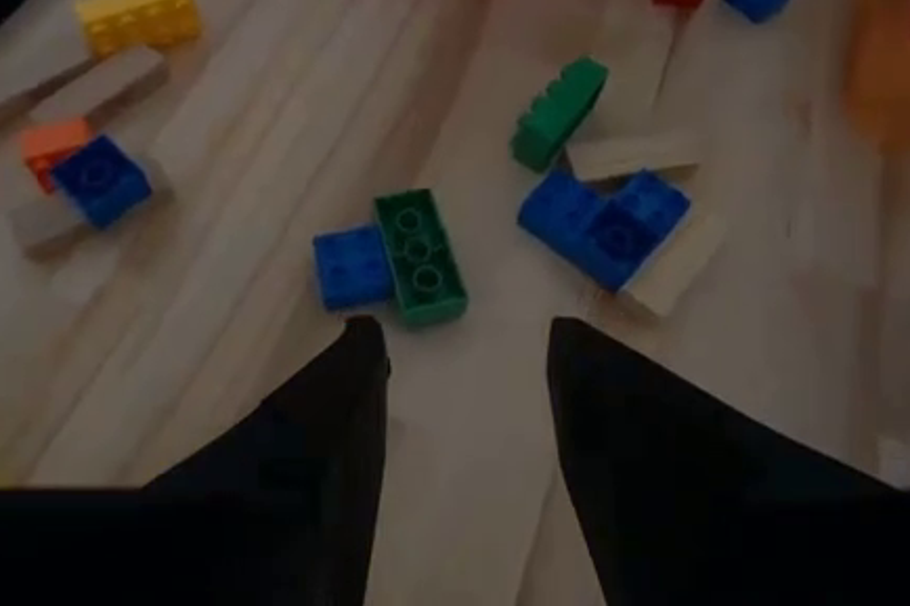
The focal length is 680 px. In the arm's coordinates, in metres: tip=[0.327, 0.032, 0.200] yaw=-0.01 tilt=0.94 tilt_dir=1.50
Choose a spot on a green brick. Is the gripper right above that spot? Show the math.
Green brick: at (428, 279)
Spot straight below the gripper: (397, 557)
Error right in the picture ~ 0.012 m
Error up in the picture ~ 0.116 m
Picture right, in the arm's axes = (cos(yaw), sin(yaw)) = (cos(-0.01), sin(-0.01)) = (1.000, -0.010)
Picture up, in the arm's axes = (-sin(yaw), cos(yaw)) = (0.010, 1.000)
Move = error right * picture right + error up * picture up = 0.012 * (1.000, -0.010) + 0.116 * (0.010, 1.000) = (0.013, 0.116) m
Goal = tip + move = (0.327, 0.032) + (0.013, 0.116) = (0.340, 0.148) m
Distance to move = sqrt(0.013**2 + 0.116**2) = 0.117 m
Lined up (within 0.02 m)? 0.117 >= 0.02, so no
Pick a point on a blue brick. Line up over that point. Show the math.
Blue brick: at (349, 252)
Spot straight below the gripper: (397, 557)
Error right in the picture ~ -0.026 m
Error up in the picture ~ 0.129 m
Picture right, in the arm's axes = (cos(yaw), sin(yaw)) = (cos(-0.01), sin(-0.01)) = (1.000, -0.010)
Picture up, in the arm's axes = (-sin(yaw), cos(yaw)) = (0.010, 1.000)
Move = error right * picture right + error up * picture up = -0.026 * (1.000, -0.010) + 0.129 * (0.010, 1.000) = (-0.025, 0.129) m
Goal = tip + move = (0.327, 0.032) + (-0.025, 0.129) = (0.302, 0.161) m
Distance to move = sqrt((-0.025)**2 + 0.129**2) = 0.131 m
Lined up to begin with (within 0.02 m)? 0.131 >= 0.02, so no
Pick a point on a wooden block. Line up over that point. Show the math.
Wooden block: at (128, 74)
Spot straight below the gripper: (397, 557)
Error right in the picture ~ -0.155 m
Error up in the picture ~ 0.240 m
Picture right, in the arm's axes = (cos(yaw), sin(yaw)) = (cos(-0.01), sin(-0.01)) = (1.000, -0.010)
Picture up, in the arm's axes = (-sin(yaw), cos(yaw)) = (0.010, 1.000)
Move = error right * picture right + error up * picture up = -0.155 * (1.000, -0.010) + 0.240 * (0.010, 1.000) = (-0.153, 0.242) m
Goal = tip + move = (0.327, 0.032) + (-0.153, 0.242) = (0.174, 0.274) m
Distance to move = sqrt((-0.153)**2 + 0.242**2) = 0.286 m
Lined up to begin with (within 0.02 m)? 0.286 >= 0.02, so no
